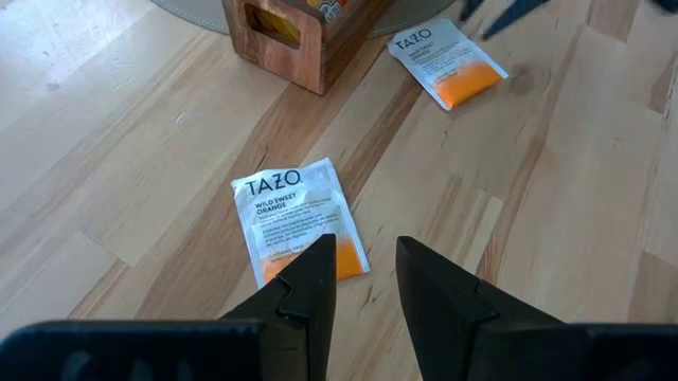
Prompt: How far is it from the fingertips to the packet at pixel (290, 201)? Reply in plain English.
Response: My estimate: 117mm.

